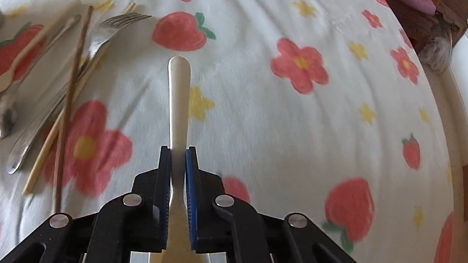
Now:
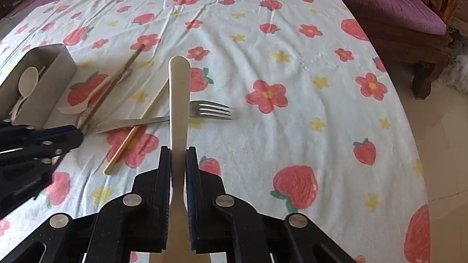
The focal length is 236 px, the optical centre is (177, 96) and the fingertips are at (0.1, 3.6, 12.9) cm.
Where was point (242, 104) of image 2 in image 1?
[268, 76]
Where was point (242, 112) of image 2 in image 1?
[270, 89]
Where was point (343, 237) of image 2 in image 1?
out of view
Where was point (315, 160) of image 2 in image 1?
[370, 168]
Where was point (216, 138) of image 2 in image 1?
[236, 138]
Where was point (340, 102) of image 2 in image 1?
[383, 81]
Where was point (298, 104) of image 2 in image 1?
[341, 82]
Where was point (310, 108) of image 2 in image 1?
[356, 89]
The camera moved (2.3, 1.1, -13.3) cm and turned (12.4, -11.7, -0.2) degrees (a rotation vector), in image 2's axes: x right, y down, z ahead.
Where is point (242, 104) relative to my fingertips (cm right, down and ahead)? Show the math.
Same point in image 1: (268, 76)
Lens distortion: small
Without the rotation = (268, 76) rotated by (-12.4, 11.7, 0.2) degrees = (330, 129)
Shift in x = 330 − 242 = 88 px
Pixels from centre = 330 − 177 = 153 px
Depth = (focal length × move right − pixels from centre × move ahead) ÷ shift = (236 × 2.3 − 153 × (-13.3)) ÷ 88 = (542.8 − (-2034.9)) ÷ 88 = 2577.7 ÷ 88 = 29.3 cm
Right of the camera ≈ 8.3 cm
Down from the camera ≈ 1.0 cm
From the fingertips = (right, down, depth) − fingertips = (8.3, 1.0, 29.3) − (0.1, 3.6, 12.9) = (8.2, -2.6, 16.4) cm
Between the fingers? no
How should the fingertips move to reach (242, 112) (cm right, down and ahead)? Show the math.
Same point in image 1: (270, 89)
Lens distortion: small
Without the rotation = (270, 89) rotated by (-12.4, 11.7, 0.2) degrees = (334, 143)
Shift in x = 334 − 242 = 92 px
Pixels from centre = 334 − 177 = 157 px
Depth = (focal length × move right − pixels from centre × move ahead) ÷ shift = (236 × 2.3 − 157 × (-13.3)) ÷ 92 = (542.8 − (-2088.1)) ÷ 92 = 2630.9 ÷ 92 = 28.6 cm
Right of the camera ≈ 8.1 cm
Down from the camera ≈ 1.9 cm
From the fingertips = (right, down, depth) − fingertips = (8.1, 1.9, 28.6) − (0.1, 3.6, 12.9) = (8.0, -1.7, 15.7) cm
Between the fingers? no
